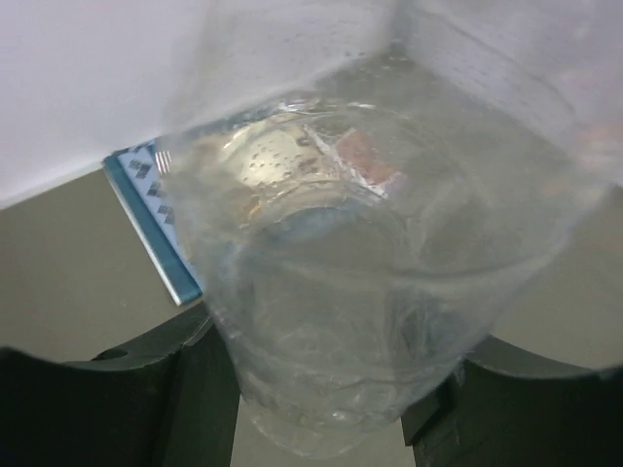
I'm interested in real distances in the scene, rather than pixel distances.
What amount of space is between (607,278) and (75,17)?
2.642 ft

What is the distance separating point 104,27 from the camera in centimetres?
50.3

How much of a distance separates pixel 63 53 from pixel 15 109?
0.323 feet

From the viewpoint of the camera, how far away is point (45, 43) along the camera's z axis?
0.471 meters

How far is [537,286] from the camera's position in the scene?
1.731ft

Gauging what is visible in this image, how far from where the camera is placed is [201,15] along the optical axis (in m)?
0.579

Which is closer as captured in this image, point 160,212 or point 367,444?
point 367,444

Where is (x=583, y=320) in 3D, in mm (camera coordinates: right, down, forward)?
(356, 115, 501)

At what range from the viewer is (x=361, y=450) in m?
0.390

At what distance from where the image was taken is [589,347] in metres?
0.479

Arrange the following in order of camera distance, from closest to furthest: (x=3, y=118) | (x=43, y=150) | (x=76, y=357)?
(x=76, y=357)
(x=3, y=118)
(x=43, y=150)

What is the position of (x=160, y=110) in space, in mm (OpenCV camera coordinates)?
(-262, -207, 633)

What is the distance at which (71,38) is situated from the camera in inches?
19.14

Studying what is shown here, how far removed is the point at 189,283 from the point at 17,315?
7.88 inches

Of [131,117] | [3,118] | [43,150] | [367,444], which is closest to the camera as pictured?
[367,444]

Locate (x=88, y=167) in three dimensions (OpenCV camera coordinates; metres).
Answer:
(-0.359, -0.104, 0.593)

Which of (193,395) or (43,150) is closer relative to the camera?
(193,395)

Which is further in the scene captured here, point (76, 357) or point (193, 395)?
point (76, 357)

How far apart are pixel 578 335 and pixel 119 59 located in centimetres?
73.3

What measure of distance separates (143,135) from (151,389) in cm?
66.4

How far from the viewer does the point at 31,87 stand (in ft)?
1.609

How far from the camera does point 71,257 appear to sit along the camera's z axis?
49.6 centimetres
